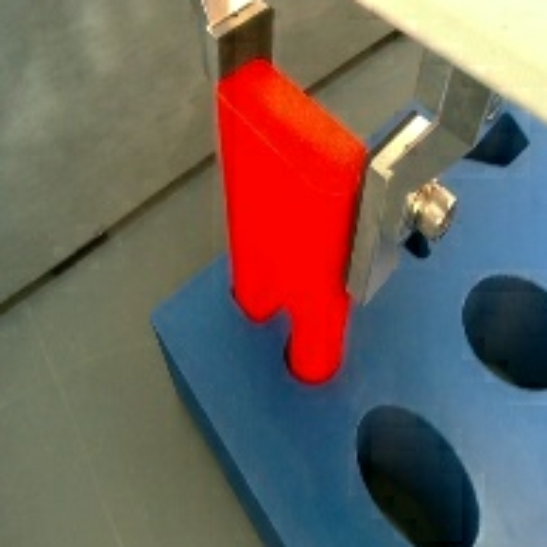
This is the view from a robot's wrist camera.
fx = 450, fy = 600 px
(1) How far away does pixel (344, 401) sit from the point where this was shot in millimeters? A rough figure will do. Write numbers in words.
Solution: one hundred sixty-four millimetres
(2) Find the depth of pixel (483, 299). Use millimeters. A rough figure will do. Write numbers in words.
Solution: one hundred ninety-five millimetres
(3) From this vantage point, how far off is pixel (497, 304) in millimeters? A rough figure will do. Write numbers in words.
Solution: one hundred ninety-eight millimetres
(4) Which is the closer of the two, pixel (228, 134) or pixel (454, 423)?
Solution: pixel (228, 134)
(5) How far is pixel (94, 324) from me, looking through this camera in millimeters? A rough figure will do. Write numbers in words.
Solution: two hundred fifty-six millimetres
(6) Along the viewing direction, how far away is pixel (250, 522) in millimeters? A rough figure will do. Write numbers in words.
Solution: one hundred ninety-one millimetres
